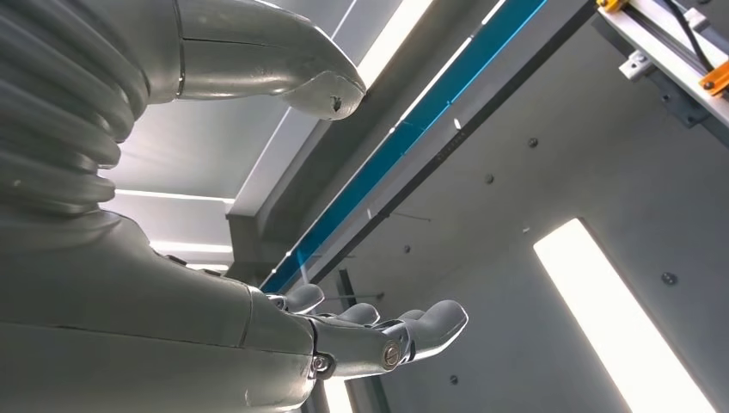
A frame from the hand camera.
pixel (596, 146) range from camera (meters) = 1.53
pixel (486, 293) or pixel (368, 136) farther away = pixel (368, 136)
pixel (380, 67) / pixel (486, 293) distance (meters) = 1.16
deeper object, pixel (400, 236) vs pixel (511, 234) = pixel (400, 236)
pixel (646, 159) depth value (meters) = 1.41
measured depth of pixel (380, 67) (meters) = 1.63
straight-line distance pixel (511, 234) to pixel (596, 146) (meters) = 0.51
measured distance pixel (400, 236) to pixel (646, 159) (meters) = 1.20
